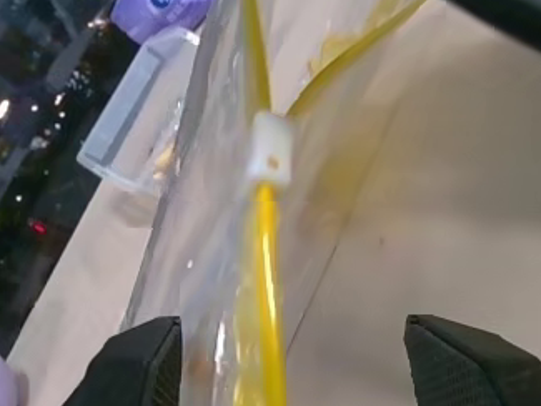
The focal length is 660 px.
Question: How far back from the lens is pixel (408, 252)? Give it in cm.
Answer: Around 18 cm

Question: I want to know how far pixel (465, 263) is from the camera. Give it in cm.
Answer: Around 16 cm

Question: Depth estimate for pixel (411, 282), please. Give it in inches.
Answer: Around 7 in

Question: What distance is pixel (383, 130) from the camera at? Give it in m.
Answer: Around 0.23 m

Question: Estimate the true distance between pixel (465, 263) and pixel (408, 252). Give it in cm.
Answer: Around 2 cm

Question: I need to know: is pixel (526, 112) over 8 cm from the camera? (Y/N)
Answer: Y

